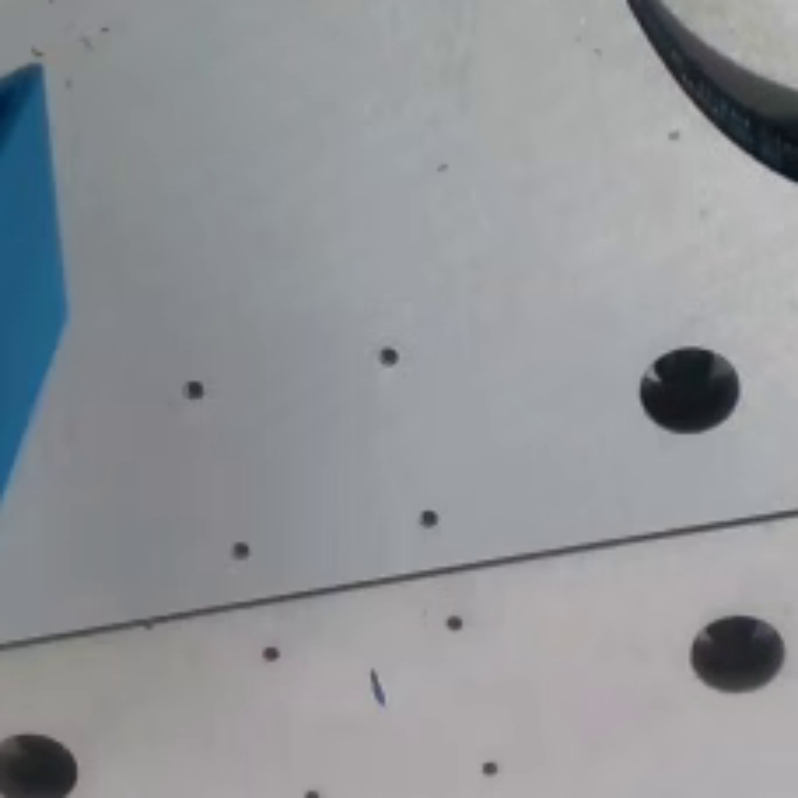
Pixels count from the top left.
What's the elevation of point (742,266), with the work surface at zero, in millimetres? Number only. 0
